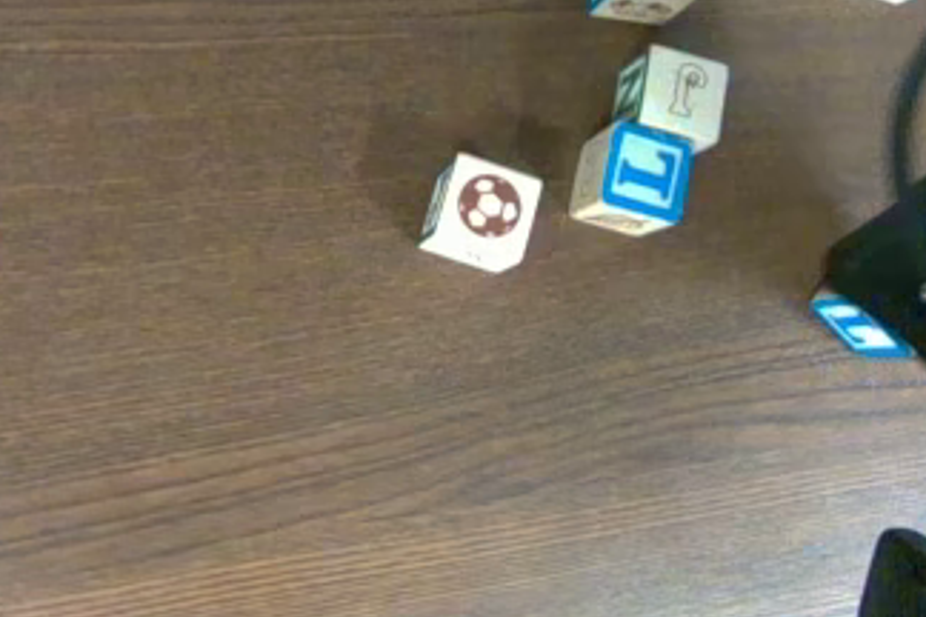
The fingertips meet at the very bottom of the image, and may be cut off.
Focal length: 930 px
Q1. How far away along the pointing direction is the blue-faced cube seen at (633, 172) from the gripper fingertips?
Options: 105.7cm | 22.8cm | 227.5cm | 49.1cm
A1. 22.8cm

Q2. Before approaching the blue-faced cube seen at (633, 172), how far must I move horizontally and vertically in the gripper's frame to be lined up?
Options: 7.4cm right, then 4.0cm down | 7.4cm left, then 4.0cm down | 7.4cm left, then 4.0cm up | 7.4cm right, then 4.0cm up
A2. 7.4cm right, then 4.0cm down

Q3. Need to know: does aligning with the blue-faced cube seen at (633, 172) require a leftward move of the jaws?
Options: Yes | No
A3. No

